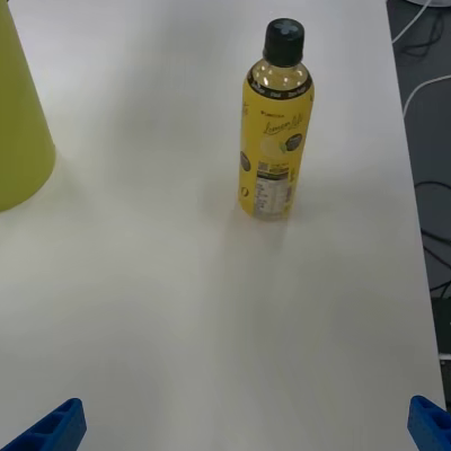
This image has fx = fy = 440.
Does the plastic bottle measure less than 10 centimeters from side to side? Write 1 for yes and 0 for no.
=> 1
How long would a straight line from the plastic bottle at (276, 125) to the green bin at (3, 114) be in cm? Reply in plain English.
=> The 3D distance between the plastic bottle and the green bin comes to 25.9 centimeters.
